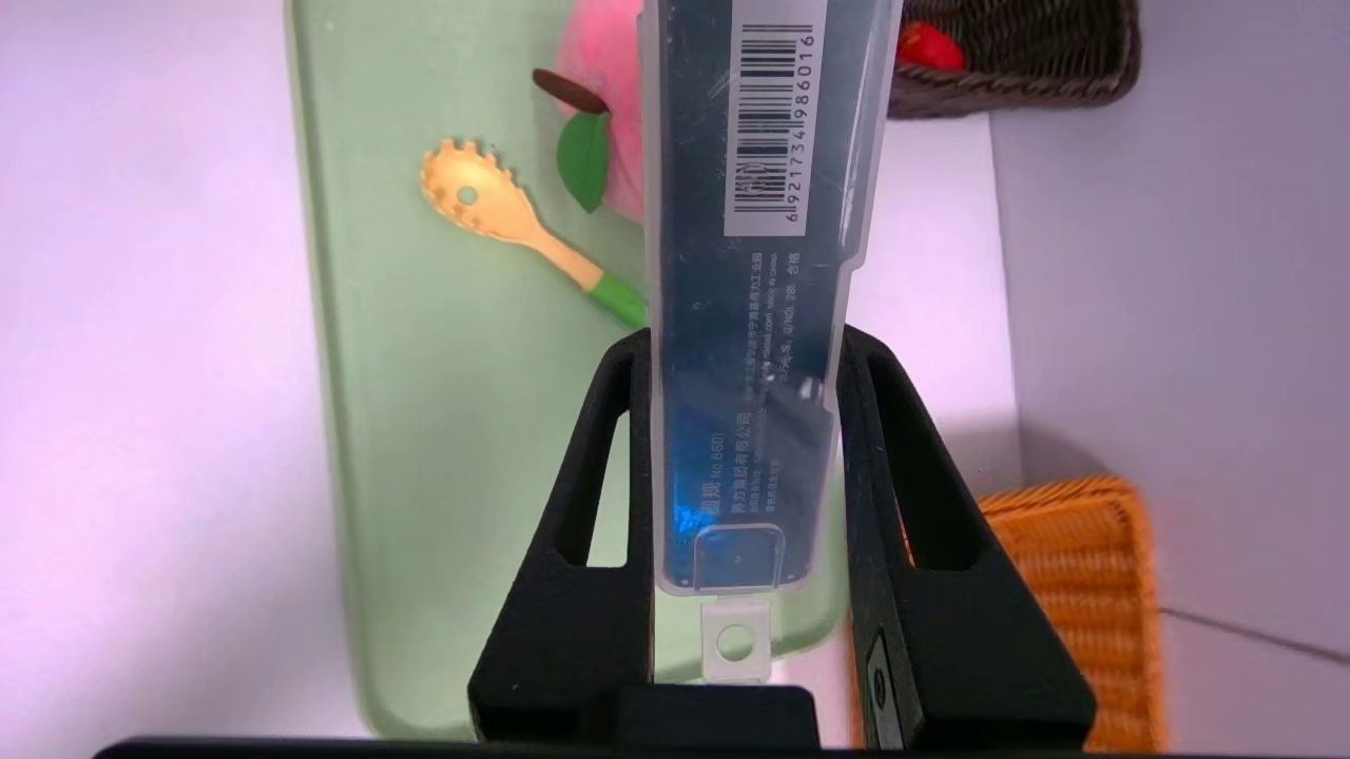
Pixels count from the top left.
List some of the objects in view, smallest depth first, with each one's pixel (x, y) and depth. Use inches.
pink plush peach: [597, 76]; 12.0 in
yellow slotted spoon: [467, 187]; 13.0 in
green tray: [460, 366]; 13.2 in
red object: [922, 43]; 16.1 in
orange woven basket: [1083, 548]; 16.6 in
dark brown wicker basket: [1019, 53]; 17.0 in

